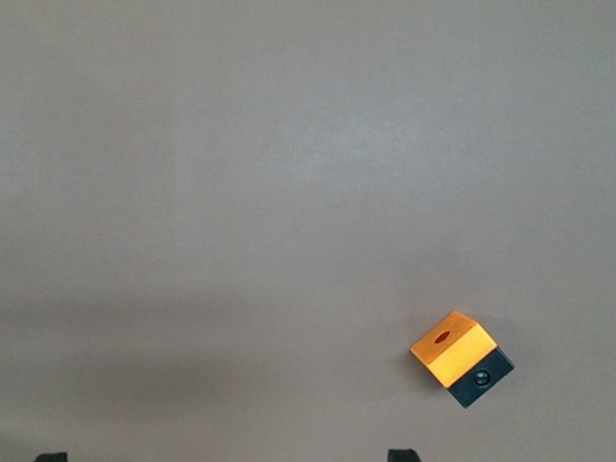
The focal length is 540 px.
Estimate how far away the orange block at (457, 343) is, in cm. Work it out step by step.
True size: about 7.1 cm
Edge pixels: (429, 369), (479, 324)
Apparent size = sqrt((479 - 429)^2 + (369 - 324)^2) = 67 px
Distance from the camera = focal length * true size / apparent size = 540 * 7.1 / 67 = 57.2 cm
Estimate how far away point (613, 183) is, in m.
0.626
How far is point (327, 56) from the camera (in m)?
0.615
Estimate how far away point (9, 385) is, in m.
0.660
